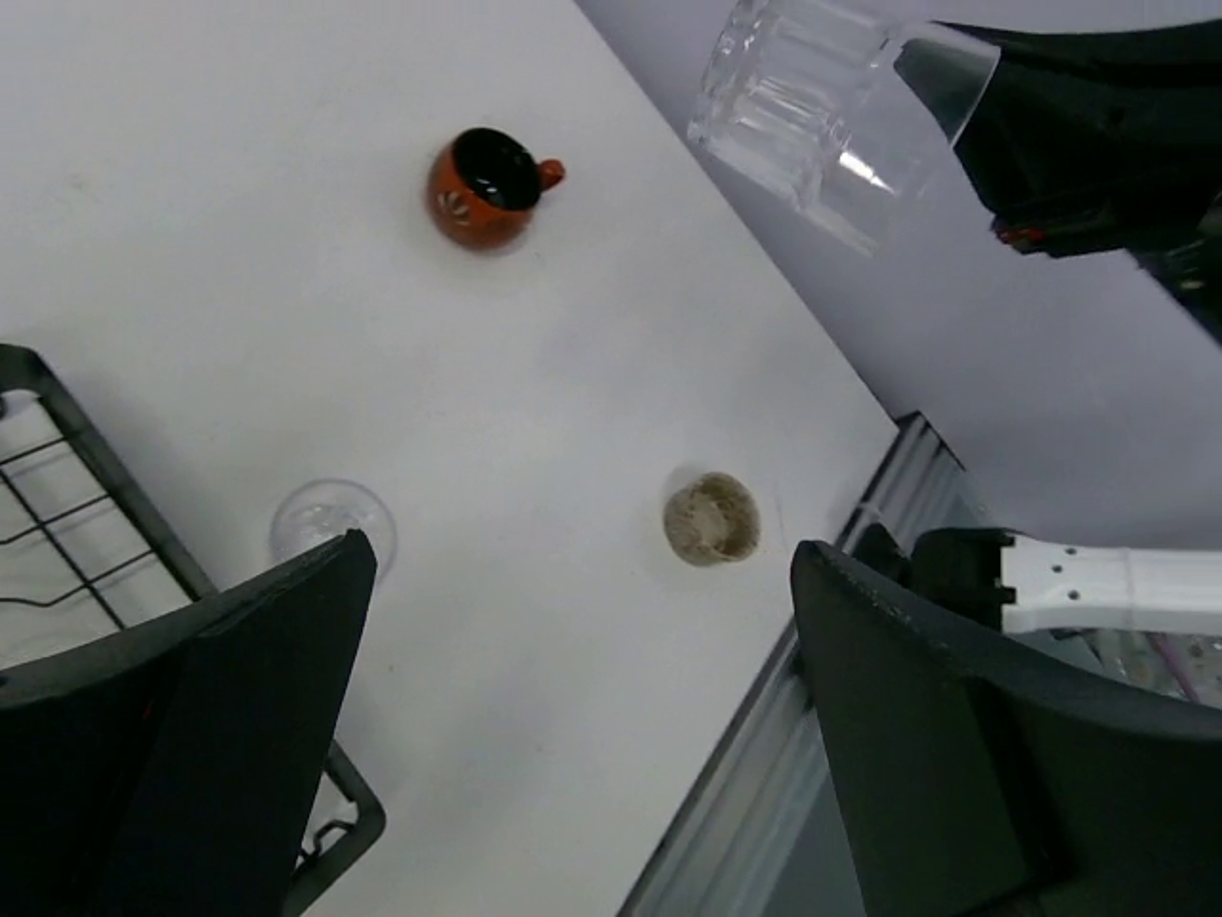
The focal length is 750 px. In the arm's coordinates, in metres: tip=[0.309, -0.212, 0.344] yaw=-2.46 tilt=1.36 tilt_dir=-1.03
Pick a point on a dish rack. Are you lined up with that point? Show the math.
Dish rack: at (96, 564)
Going straight down, the gripper lands at: (264, 710)
Error right in the picture ≈ -0.095 m
Error up in the picture ≈ 0.064 m
Picture right, in the arm's axes = (cos(yaw), sin(yaw)) = (cos(-2.46), sin(-2.46)) = (-0.777, -0.630)
Picture up, in the arm's axes = (-sin(yaw), cos(yaw)) = (0.630, -0.777)
Move = error right × picture right + error up × picture up = -0.095 × (-0.777, -0.630) + 0.064 × (0.630, -0.777) = (0.114, 0.010) m
New position = tip + move = (0.309, -0.212) + (0.114, 0.010) = (0.423, -0.202) m
Distance to move = √(0.114² + 0.010²) = 0.114 m
Lined up (within 0.02 m)? 0.114 ≥ 0.02, so no
